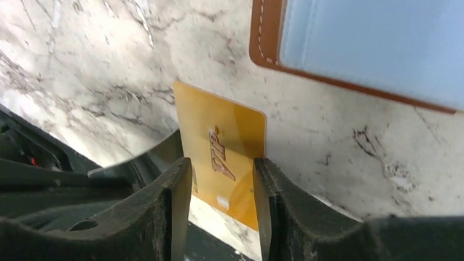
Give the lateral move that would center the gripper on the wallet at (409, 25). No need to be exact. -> 4 centimeters right
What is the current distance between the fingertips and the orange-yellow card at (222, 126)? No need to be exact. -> about 2 centimeters
